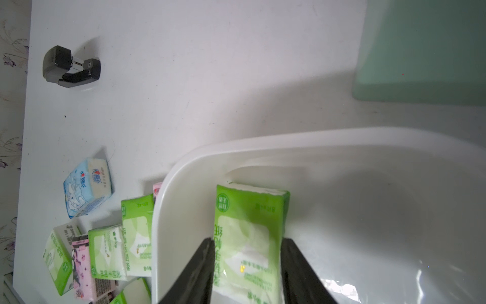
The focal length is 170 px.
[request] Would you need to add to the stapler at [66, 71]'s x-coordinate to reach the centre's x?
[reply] Yes.
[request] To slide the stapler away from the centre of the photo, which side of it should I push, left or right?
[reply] Right.
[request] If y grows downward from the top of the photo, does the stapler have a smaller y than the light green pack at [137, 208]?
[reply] Yes.
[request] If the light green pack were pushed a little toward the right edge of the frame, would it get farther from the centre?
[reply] No.
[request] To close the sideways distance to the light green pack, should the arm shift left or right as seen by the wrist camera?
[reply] Left.
